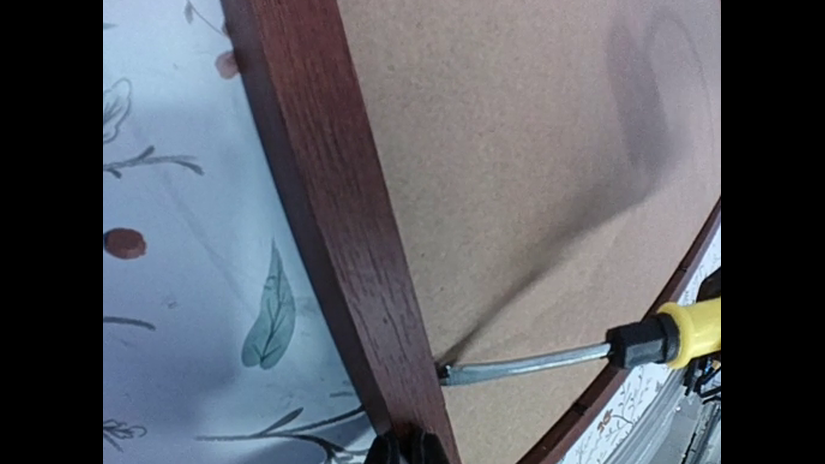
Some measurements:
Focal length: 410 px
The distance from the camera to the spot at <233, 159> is 2.7 inches.
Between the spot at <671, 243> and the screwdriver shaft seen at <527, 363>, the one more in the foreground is the screwdriver shaft seen at <527, 363>.
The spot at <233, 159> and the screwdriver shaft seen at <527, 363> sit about 3.3 inches from each other.
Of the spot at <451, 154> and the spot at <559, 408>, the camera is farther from the spot at <559, 408>.
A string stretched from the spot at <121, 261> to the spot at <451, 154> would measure 2.9 inches.
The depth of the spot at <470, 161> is 3.8 inches.
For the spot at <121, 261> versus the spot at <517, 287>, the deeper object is the spot at <517, 287>.
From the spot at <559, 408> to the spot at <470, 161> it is 4.7 inches.
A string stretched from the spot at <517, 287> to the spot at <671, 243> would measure 6.0 inches.
